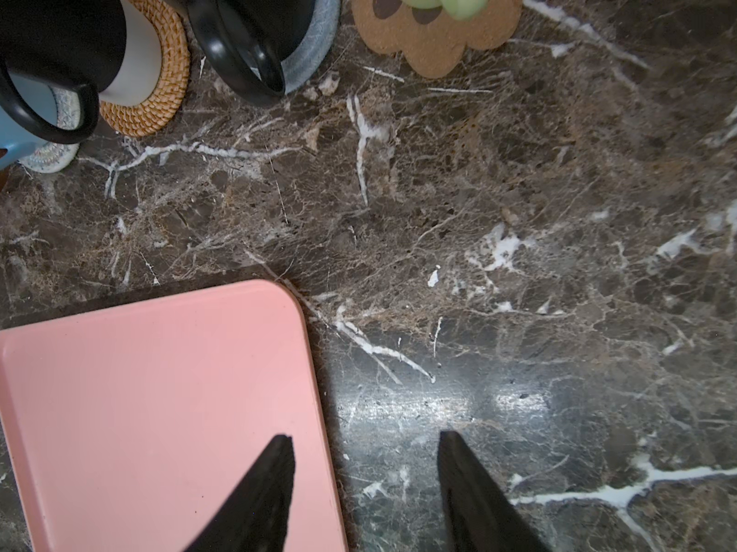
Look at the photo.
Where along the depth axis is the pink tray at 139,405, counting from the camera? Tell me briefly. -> Maybe 29.4 centimeters.
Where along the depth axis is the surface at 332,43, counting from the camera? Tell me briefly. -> Maybe 21.5 centimeters.
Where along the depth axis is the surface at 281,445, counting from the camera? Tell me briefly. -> Maybe 8.6 centimeters.
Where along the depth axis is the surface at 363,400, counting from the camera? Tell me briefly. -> Maybe 23.6 centimeters.
